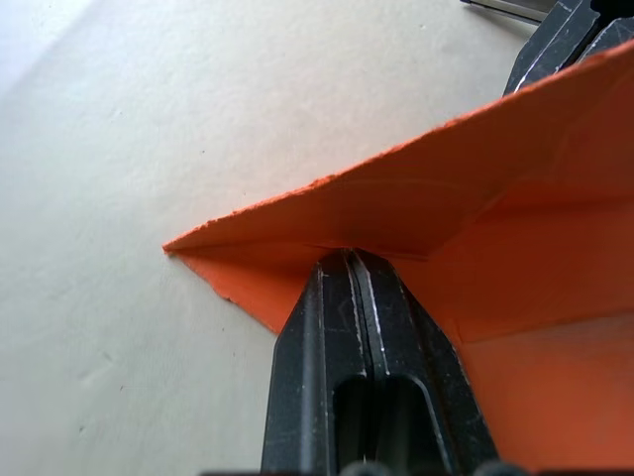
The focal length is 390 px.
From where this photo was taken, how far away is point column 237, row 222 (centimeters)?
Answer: 8.6
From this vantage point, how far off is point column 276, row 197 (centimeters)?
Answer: 7.9
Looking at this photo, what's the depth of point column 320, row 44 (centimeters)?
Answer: 12.9
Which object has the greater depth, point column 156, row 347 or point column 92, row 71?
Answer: point column 92, row 71
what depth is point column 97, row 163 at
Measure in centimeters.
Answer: 10.3
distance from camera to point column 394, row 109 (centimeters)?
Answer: 12.1
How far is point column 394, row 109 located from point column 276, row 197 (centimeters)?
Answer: 6.2
